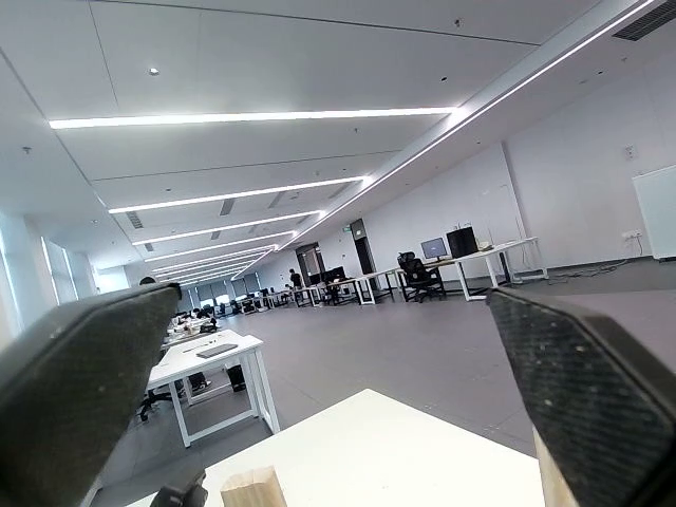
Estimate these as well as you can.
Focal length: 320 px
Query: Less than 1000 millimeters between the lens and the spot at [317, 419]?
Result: yes
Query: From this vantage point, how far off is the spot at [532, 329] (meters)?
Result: approximately 0.074 meters
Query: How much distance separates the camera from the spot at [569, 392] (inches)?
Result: approximately 2.5 inches
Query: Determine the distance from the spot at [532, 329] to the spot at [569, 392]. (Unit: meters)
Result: approximately 0.015 meters
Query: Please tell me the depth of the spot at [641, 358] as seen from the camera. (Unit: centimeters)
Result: approximately 5.3 centimeters
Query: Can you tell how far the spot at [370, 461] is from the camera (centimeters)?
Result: approximately 57.1 centimeters
